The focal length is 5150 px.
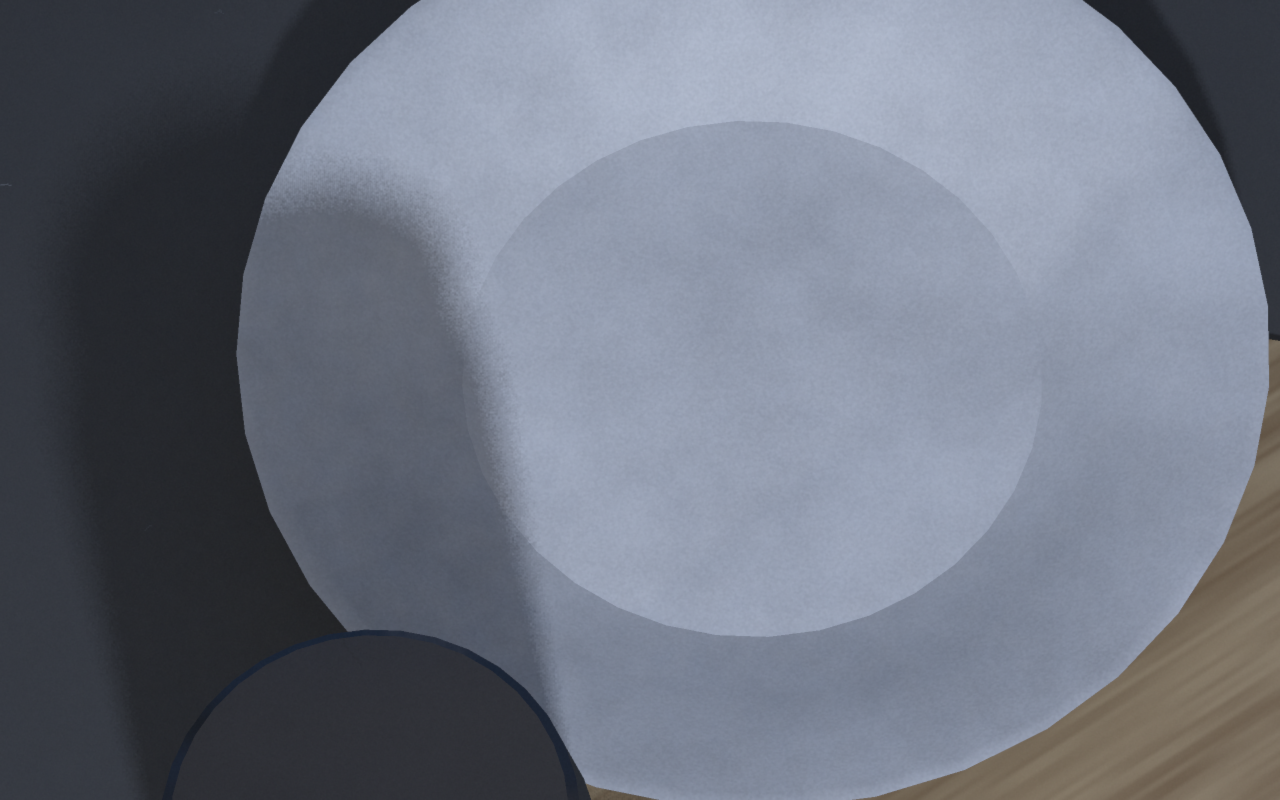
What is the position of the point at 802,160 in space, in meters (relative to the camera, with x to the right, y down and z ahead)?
(0.034, -0.050, 1.065)

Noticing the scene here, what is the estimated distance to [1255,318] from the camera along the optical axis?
102.6 centimetres

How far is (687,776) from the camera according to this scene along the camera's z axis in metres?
0.985

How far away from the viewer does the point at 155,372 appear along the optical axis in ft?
3.449

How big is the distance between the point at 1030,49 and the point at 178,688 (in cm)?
21.9

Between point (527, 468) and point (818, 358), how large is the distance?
6.4 cm

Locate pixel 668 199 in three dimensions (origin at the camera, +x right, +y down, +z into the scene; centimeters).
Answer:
(0.6, -4.1, 106.1)

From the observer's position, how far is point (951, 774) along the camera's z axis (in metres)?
1.007

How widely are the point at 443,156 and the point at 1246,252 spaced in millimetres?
165

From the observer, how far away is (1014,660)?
3.283 ft

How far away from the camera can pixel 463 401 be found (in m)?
1.041

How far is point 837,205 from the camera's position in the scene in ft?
3.478

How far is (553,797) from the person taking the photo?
0.875m

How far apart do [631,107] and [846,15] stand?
49mm
